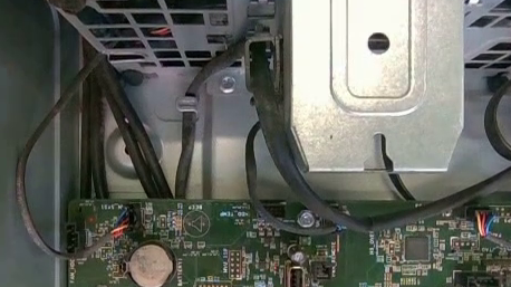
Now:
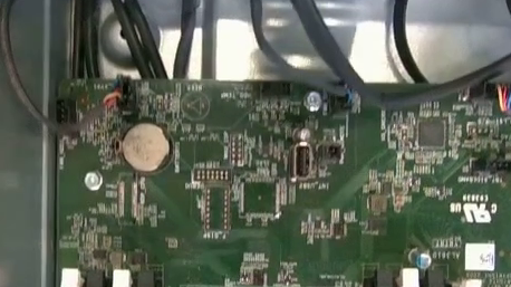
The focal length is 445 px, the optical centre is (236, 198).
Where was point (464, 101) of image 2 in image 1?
[447, 217]
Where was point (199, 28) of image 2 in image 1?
[199, 141]
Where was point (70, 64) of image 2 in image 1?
[78, 176]
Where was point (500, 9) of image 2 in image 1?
[482, 122]
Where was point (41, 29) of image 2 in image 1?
[52, 159]
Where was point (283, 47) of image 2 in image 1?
hidden
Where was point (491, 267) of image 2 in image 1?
out of view
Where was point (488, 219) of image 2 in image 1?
out of view
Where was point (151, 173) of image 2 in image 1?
out of view
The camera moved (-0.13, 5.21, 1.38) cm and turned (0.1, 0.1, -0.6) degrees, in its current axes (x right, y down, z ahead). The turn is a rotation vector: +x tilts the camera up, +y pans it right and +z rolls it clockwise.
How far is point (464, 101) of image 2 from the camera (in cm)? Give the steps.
Same point in image 1: (447, 217)
Lens distortion: small
Without the rotation = (447, 217) rotated by (-0.1, -0.1, 0.6) degrees = (446, 220)
Shift in y = 220 − 101 = 119 px
Pixels from centre = 220 − 198 = 22 px
Depth = (focal length × move down − pixels from centre × move ahead) ÷ shift = (445 × 5.21 − 22 × 1.38) ÷ 119 = (2318.45 − 30.36) ÷ 119 = 2288.09 ÷ 119 = 19.2 cm
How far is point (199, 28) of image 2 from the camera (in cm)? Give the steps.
Same point in image 1: (199, 141)
Lens distortion: small
Without the rotation = (199, 141) rotated by (-0.1, -0.1, 0.6) degrees = (199, 141)
Shift in y = 141 − 28 = 113 px
Pixels from centre = 141 − 198 = -57 px
Depth = (focal length × move down − pixels from centre × move ahead) ÷ shift = (445 × 5.21 − (-57) × 1.38) ÷ 113 = (2318.45 − (-78.66)) ÷ 113 = 2397.11 ÷ 113 = 21.2 cm
